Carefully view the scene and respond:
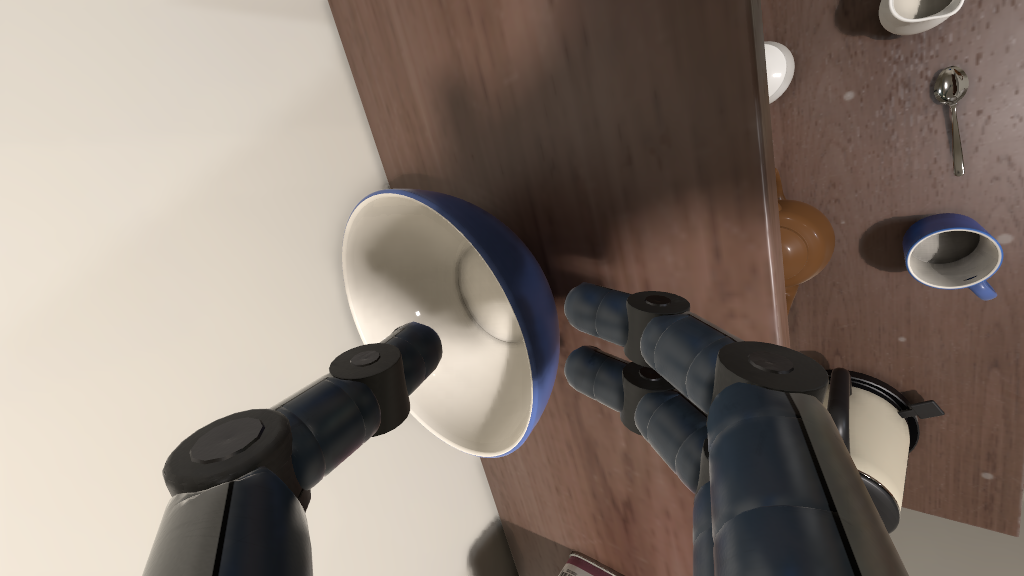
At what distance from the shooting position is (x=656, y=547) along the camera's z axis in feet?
0.795

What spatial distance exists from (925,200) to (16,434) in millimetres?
892

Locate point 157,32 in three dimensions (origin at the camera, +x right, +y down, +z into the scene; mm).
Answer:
(-184, -133, 198)

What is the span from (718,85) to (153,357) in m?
0.285

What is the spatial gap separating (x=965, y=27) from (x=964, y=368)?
1.529 ft

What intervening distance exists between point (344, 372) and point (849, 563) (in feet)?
0.316

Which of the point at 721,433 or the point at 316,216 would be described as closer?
the point at 721,433

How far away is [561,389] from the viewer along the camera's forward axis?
0.247 m

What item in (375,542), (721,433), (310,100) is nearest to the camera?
(721,433)

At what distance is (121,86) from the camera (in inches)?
7.40

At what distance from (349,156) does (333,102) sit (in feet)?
0.119

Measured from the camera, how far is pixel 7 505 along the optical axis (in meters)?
0.161

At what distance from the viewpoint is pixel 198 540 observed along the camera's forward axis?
0.177 ft

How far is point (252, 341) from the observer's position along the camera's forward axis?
0.226m

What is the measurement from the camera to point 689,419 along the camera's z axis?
0.302 ft

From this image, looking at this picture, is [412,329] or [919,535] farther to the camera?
[919,535]

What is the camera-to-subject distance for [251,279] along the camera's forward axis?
0.741ft

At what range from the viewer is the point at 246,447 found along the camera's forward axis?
0.071 m

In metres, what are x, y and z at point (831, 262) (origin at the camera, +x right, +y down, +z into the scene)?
(0.524, -0.042, 0.624)

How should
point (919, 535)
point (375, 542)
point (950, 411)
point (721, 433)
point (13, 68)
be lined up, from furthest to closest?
point (919, 535), point (950, 411), point (375, 542), point (13, 68), point (721, 433)

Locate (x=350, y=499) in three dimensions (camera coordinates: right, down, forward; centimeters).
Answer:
(-11.3, 14.8, 26.6)

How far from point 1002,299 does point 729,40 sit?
0.718 meters

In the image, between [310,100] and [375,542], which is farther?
[375,542]
